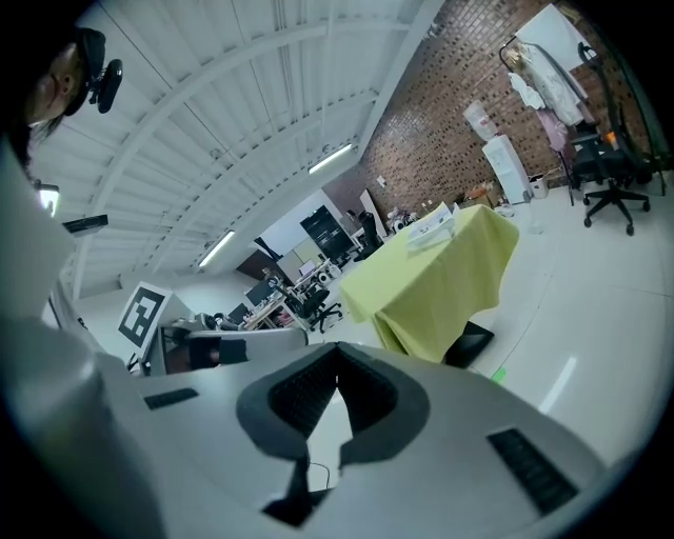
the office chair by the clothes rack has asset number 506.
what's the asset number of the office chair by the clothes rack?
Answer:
506
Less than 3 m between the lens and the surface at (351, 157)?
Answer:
nope
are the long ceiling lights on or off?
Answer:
on
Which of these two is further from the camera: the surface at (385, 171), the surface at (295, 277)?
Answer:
the surface at (295, 277)
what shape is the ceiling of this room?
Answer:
it looks curved, like an arch.
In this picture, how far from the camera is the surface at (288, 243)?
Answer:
5.50 m
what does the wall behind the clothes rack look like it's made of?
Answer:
brick
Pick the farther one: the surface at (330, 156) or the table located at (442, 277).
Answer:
the surface at (330, 156)
